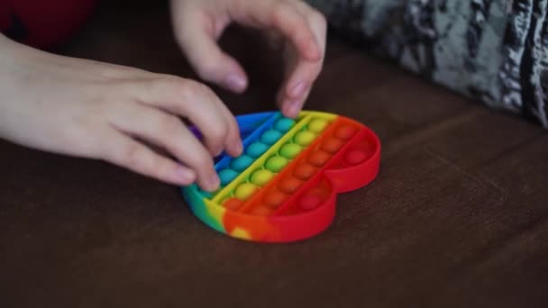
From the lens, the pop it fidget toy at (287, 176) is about 56.9 centimetres away.
